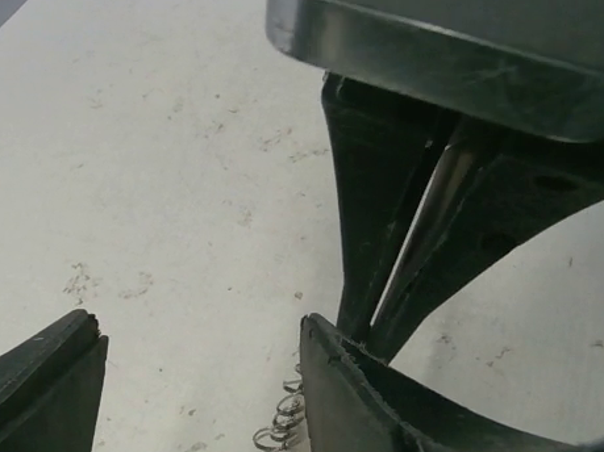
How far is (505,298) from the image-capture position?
32.7cm

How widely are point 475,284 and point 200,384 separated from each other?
0.17 meters

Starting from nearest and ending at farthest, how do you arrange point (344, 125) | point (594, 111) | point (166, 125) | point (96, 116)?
1. point (594, 111)
2. point (344, 125)
3. point (166, 125)
4. point (96, 116)

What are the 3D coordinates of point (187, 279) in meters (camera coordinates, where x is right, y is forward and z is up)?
(-0.077, 0.373, -0.036)

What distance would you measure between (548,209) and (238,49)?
0.45 m

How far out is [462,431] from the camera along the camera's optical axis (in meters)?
0.07

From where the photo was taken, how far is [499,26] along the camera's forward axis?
61mm

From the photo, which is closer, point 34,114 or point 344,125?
point 344,125

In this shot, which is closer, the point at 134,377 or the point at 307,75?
the point at 134,377

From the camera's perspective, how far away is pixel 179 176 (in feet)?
1.44

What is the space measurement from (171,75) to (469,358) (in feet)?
1.21

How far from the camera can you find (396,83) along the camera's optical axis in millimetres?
73

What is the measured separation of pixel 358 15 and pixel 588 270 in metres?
0.31

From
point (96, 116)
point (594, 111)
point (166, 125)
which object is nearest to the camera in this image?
point (594, 111)

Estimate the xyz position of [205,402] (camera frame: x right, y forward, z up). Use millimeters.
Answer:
(-55, 314, -101)

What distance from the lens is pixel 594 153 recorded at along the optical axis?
10.9 centimetres

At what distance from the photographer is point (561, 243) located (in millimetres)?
345

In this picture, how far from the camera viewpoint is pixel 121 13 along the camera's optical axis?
0.63m

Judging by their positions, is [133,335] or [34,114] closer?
[133,335]

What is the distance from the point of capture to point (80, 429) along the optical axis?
4.58 inches

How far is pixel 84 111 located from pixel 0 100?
123mm

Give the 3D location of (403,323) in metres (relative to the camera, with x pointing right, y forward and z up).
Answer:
(0.030, 0.176, -0.030)

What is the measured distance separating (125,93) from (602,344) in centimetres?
42.7
